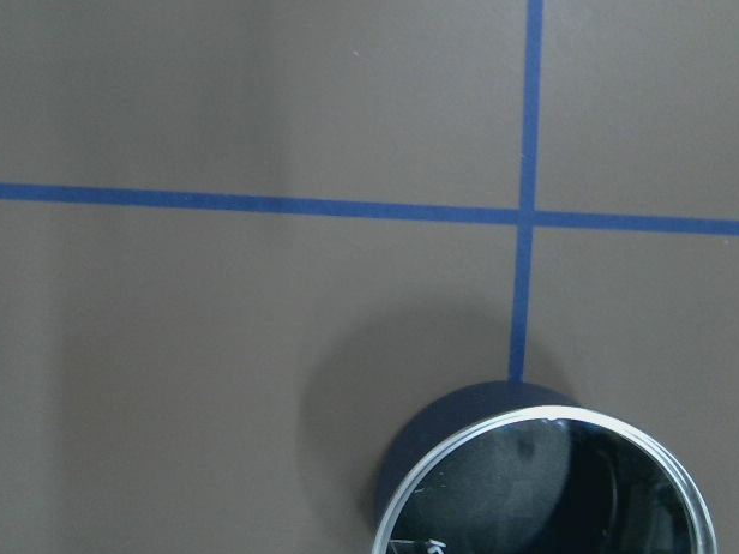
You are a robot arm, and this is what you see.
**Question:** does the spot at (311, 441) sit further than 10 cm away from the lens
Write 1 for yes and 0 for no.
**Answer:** 1

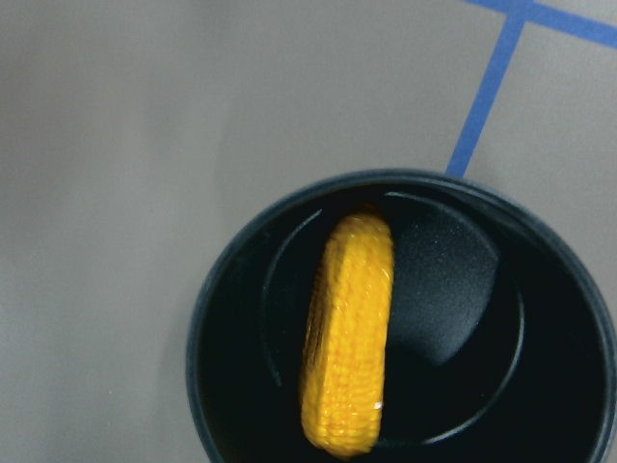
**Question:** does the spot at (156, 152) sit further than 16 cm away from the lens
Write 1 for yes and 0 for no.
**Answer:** 1

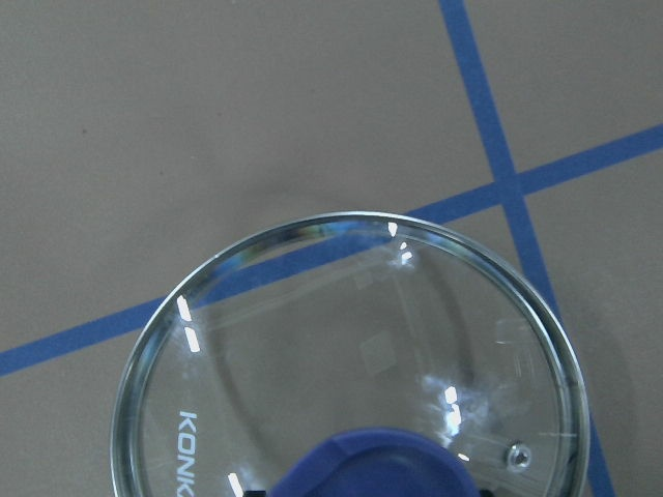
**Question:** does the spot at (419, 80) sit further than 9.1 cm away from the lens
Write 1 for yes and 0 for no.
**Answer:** 1

